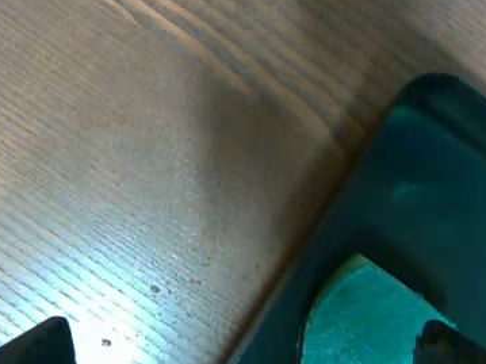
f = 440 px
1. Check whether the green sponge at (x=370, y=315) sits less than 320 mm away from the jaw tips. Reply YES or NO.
YES
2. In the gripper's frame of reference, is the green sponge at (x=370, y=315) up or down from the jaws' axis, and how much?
down by 84 mm
